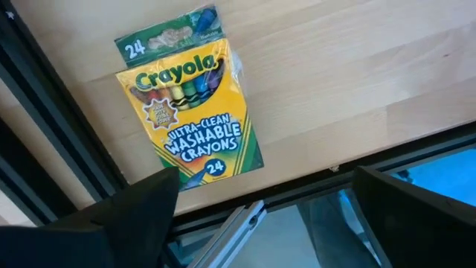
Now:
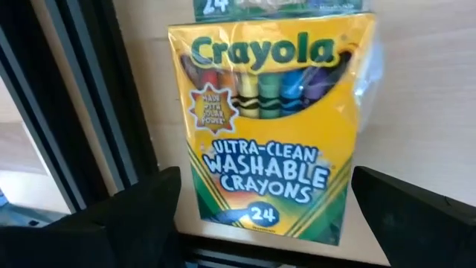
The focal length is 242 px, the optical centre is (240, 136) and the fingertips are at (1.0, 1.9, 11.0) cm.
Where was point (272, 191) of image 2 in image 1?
[214, 149]
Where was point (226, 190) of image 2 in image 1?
[187, 162]
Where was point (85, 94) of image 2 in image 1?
[49, 135]
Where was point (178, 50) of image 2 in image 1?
[127, 86]
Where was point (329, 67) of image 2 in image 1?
[215, 69]
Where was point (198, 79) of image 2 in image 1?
[145, 98]
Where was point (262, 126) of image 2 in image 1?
[193, 112]
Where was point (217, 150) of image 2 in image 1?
[172, 138]
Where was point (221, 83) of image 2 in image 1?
[160, 96]
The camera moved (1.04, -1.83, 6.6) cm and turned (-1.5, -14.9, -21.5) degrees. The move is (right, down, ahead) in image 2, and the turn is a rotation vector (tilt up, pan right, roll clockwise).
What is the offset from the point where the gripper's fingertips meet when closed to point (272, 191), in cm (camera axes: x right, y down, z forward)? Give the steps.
Same point in image 1: (214, 149)
Lens distortion: small
Without the rotation = (214, 149) rotated by (1.5, 14.9, 21.5) degrees = (274, 144)
Shift in y = 144 − 191 = -47 px
Pixels from centre = 144 − 136 = 8 px
Depth = (focal length × move down − pixels from centre × move ahead) ÷ shift = (242 × (-1.83) − 8 × 6.6) ÷ (-47) = (-442.86 − 52.8) ÷ (-47) = -495.66 ÷ (-47) = 10.5 cm
Right of the camera = (x − centre x) × depth ÷ focal length = (272 − 240) × 10.5 ÷ 242 = 1.4 cm
Down from the camera = (y − centre y) × depth ÷ focal length = (191 − 136) × 10.5 ÷ 242 = 2.4 cm
From the fingertips = (right, down, depth) − fingertips = (1.4, 2.4, 10.5) − (1.0, 1.9, 11.0) = (0.4, 0.5, -0.5) cm
Would closing now pinch that exact spot? yes
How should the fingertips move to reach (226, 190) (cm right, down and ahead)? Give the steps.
Same point in image 1: (187, 162)
Lens distortion: small
Without the rotation = (187, 162) rotated by (1.5, 14.9, 21.5) degrees = (245, 146)
Shift in y = 146 − 190 = -44 px
Pixels from centre = 146 − 136 = 10 px
Depth = (focal length × move down − pixels from centre × move ahead) ÷ shift = (242 × (-1.83) − 10 × 6.6) ÷ (-44) = (-442.86 − 66) ÷ (-44) = -508.86 ÷ (-44) = 11.6 cm
Right of the camera = (x − centre x) × depth ÷ focal length = (226 − 240) × 11.6 ÷ 242 = -0.7 cm
Down from the camera = (y − centre y) × depth ÷ focal length = (190 − 136) × 11.6 ÷ 242 = 2.6 cm
From the fingertips = (right, down, depth) − fingertips = (-0.7, 2.6, 11.6) − (1.0, 1.9, 11.0) = (-1.7, 0.7, 0.6) cm
Would closing now pinch that exact spot? yes
